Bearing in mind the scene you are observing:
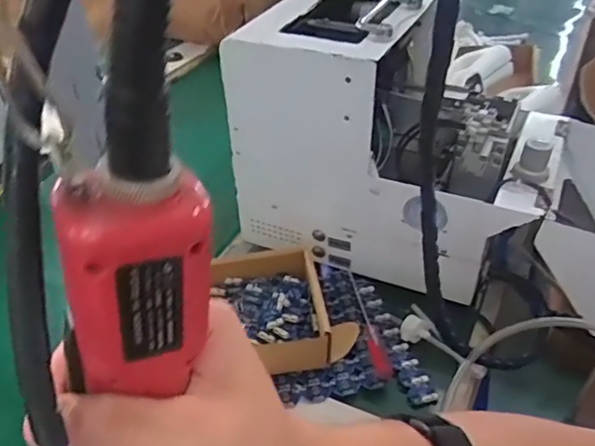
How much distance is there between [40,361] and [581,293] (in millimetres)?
538

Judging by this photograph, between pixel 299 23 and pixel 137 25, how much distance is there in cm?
52.0

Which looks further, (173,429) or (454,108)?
(454,108)

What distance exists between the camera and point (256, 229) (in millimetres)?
719

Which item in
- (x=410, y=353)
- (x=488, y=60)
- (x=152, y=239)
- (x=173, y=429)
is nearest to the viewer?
(x=152, y=239)

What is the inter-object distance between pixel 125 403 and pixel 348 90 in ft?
1.446

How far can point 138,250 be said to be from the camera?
143 mm

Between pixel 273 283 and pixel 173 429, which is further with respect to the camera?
pixel 273 283

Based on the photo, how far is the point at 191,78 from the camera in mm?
1302

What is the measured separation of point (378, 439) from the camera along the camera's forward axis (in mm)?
256

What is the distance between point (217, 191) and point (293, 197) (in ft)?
2.473

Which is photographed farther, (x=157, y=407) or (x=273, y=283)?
(x=273, y=283)

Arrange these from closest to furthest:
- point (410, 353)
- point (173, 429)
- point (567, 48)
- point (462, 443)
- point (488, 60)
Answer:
point (173, 429)
point (462, 443)
point (410, 353)
point (488, 60)
point (567, 48)

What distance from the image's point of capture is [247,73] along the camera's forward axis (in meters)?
0.597

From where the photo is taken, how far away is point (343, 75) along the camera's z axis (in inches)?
21.73

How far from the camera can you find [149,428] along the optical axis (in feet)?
0.548

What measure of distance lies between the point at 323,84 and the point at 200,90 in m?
0.807

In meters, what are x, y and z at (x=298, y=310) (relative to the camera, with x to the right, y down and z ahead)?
(0.001, 0.095, 0.613)

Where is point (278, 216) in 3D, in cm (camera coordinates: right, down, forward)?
(-2.3, -0.7, 69.0)

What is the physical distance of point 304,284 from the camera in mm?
640

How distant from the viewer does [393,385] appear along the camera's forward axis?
0.569 metres

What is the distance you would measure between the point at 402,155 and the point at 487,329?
21.8 centimetres

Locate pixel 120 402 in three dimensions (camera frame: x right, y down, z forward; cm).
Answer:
(-5.4, 5.5, 16.9)
